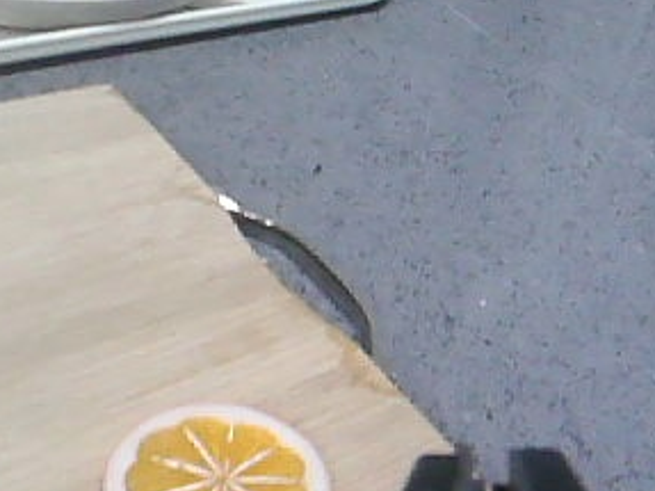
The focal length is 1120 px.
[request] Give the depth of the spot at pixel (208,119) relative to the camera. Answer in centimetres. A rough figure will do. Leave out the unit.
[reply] 47
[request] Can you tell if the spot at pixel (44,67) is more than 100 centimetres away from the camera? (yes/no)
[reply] no
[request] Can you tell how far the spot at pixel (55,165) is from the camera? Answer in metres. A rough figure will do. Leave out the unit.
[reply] 0.41
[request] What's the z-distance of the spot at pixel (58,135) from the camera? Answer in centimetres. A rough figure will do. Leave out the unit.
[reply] 42
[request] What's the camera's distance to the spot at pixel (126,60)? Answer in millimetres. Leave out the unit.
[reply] 495
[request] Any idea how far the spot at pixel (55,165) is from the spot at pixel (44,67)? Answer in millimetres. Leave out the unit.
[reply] 90
